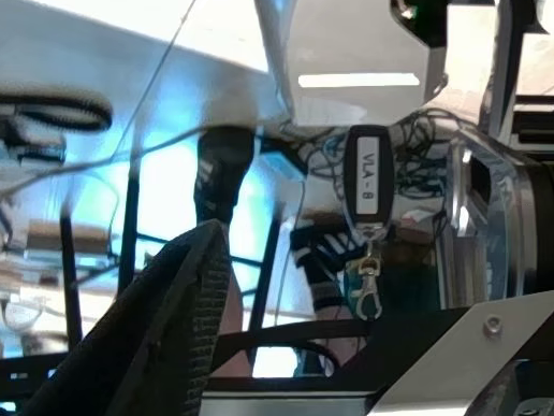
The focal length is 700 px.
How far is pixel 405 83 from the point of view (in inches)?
28.24

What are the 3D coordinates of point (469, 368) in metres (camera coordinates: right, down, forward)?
(0.097, 0.081, 0.340)

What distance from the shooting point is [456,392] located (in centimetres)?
33.6

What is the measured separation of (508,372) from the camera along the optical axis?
1.126ft

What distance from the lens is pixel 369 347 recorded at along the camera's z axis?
0.352 meters

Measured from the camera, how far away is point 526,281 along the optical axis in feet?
1.317

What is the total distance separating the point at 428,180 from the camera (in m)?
1.446

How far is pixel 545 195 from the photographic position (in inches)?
16.18

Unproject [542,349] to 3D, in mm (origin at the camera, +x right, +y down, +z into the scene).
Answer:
(136, 72, 338)

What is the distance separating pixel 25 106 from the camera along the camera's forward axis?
4.327 feet

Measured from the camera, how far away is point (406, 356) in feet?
1.137

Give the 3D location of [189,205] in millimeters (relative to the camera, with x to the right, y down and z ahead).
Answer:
(-190, -1, 1713)
